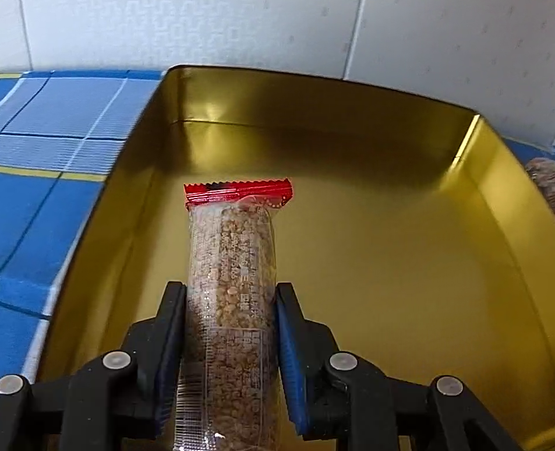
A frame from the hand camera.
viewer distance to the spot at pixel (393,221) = 9.4 inches
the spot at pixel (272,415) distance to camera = 3.6 inches
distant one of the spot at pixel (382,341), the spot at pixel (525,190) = the spot at pixel (525,190)
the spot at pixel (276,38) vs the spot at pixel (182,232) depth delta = 5.8 inches
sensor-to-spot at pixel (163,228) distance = 8.0 inches
